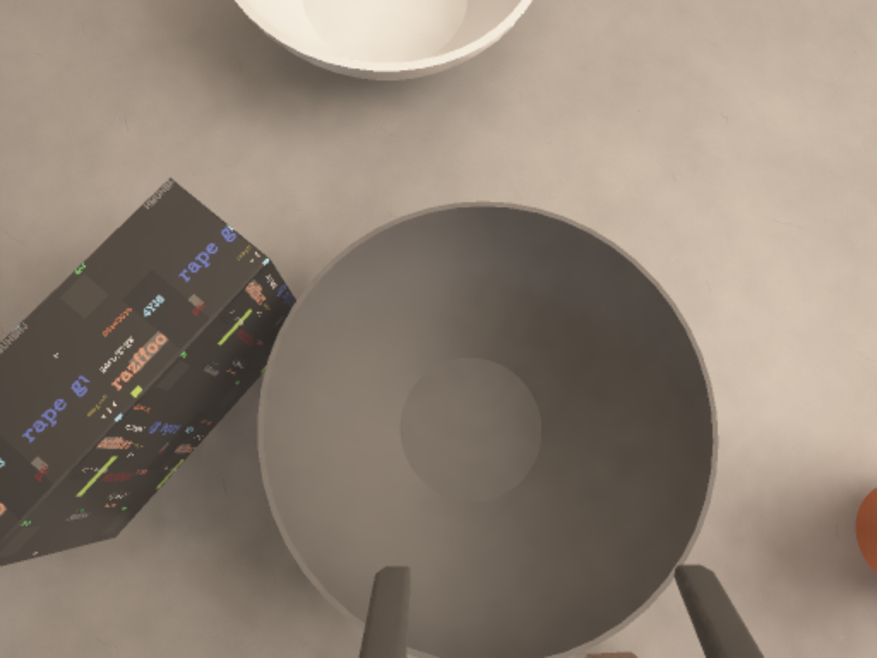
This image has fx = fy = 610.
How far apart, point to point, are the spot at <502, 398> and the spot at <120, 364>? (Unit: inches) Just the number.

6

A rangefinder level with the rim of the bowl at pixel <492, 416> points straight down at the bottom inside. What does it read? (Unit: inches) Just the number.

3

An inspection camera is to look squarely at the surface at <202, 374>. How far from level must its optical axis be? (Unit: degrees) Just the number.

0

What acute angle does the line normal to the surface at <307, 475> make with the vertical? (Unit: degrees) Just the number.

59

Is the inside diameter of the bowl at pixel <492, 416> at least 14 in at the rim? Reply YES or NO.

NO

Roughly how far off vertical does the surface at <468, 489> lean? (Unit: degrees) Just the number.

90

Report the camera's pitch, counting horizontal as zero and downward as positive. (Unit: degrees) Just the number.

77

